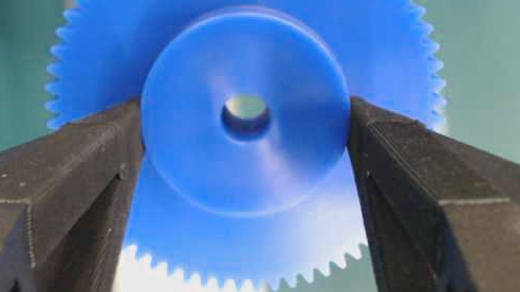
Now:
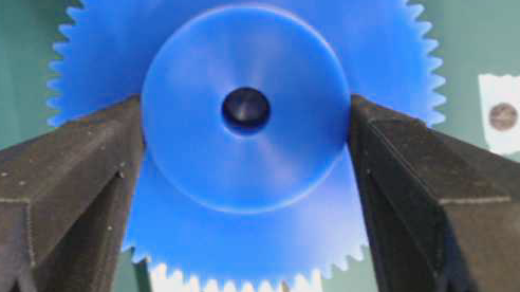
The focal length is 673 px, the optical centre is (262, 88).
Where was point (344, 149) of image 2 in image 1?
moved
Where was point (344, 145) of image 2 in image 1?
moved
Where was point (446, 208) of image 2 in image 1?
on the gripper
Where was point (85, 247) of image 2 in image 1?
on the gripper
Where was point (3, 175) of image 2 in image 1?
on the gripper
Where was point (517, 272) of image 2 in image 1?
on the gripper
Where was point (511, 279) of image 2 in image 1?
on the gripper
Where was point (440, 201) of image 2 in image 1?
on the gripper
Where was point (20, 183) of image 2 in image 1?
on the gripper
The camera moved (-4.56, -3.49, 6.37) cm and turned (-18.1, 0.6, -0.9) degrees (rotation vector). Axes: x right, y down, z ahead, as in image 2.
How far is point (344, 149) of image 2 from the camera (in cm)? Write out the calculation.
In image 1: it moved, so can't triangulate
Depth by eye ≈ 15.7 cm
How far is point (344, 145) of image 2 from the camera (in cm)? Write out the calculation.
In image 1: it moved, so can't triangulate
Depth by eye ≈ 15.5 cm
